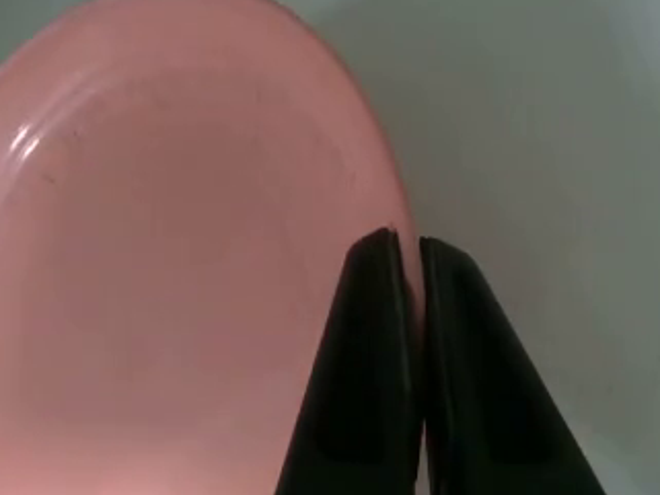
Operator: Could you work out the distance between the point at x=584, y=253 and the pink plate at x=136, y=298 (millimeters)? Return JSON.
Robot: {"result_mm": 108}
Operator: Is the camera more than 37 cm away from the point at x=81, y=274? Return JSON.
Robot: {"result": false}
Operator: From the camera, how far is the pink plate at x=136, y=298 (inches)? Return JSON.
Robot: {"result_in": 6.4}
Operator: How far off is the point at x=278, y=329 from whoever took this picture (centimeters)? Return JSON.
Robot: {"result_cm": 14.2}
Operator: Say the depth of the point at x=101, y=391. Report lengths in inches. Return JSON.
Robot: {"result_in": 6.5}
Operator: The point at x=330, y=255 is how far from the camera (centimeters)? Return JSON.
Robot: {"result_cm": 13.5}
